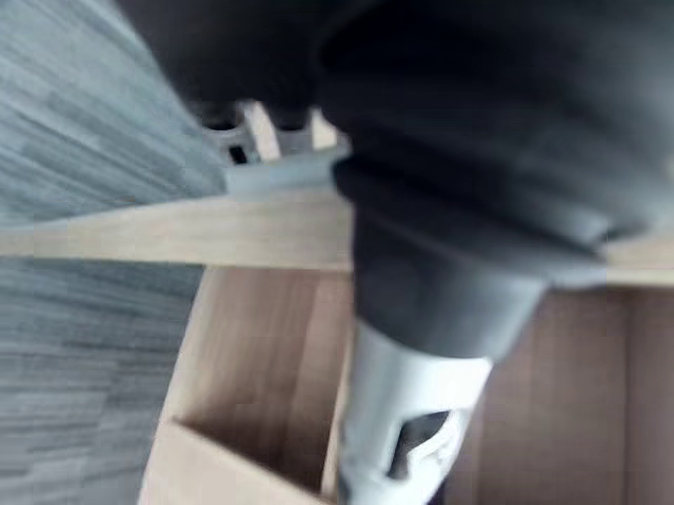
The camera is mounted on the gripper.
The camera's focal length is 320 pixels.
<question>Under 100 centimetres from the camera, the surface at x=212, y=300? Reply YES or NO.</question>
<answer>YES</answer>
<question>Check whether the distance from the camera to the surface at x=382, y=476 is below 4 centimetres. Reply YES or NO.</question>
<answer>NO</answer>
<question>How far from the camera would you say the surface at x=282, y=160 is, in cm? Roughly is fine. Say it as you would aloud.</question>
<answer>ten centimetres</answer>
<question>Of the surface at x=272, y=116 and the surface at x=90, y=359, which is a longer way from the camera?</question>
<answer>the surface at x=90, y=359</answer>
